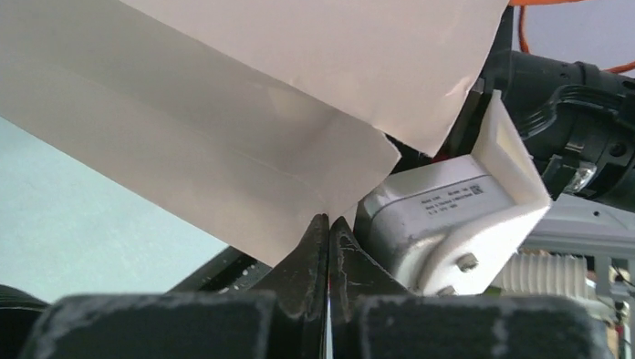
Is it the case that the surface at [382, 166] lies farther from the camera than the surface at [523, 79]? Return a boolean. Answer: False
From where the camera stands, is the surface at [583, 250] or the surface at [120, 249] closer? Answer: The surface at [120, 249].
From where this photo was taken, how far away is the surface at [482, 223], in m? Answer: About 0.100 meters.
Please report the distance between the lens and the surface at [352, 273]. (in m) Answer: About 0.086 meters.
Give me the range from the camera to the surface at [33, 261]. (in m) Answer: About 0.267 meters.
